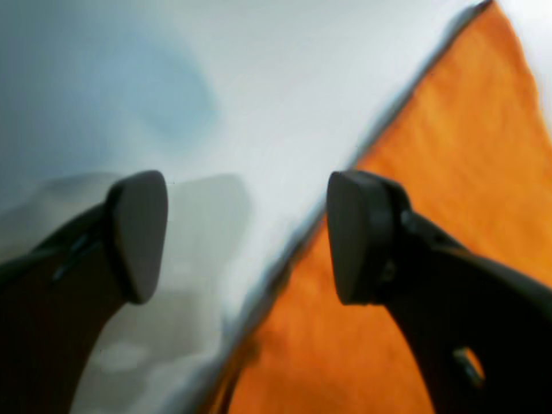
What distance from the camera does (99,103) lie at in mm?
134

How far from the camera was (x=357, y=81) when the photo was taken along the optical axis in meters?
0.18

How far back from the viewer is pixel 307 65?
0.17m

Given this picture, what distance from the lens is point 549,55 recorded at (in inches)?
9.13

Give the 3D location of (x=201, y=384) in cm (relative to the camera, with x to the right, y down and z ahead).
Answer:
(-3.7, 8.7, 14.9)

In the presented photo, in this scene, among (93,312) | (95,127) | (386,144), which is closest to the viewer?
(93,312)

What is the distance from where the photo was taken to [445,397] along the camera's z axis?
7.3 cm

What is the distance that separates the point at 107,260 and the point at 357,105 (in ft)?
0.49

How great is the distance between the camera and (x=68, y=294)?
0.07 metres

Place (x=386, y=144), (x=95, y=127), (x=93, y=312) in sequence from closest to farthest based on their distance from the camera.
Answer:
(x=93, y=312)
(x=95, y=127)
(x=386, y=144)

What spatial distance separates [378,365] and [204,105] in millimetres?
172

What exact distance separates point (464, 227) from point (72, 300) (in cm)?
21.7

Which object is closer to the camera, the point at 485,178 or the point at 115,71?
the point at 115,71

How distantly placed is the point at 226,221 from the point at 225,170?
0.083 feet

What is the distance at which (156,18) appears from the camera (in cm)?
14.1

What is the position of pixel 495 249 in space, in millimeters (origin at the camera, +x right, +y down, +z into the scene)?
(145, 29, 217)

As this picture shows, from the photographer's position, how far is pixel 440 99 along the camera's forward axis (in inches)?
7.81

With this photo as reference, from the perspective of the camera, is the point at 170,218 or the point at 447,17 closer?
the point at 170,218

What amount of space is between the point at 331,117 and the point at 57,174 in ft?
0.45

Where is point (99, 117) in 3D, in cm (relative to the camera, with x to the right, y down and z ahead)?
(-7.9, -4.0, 13.3)

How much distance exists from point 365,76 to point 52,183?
6.58 inches

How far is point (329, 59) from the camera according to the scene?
0.563 feet

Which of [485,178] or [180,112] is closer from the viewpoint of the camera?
[180,112]
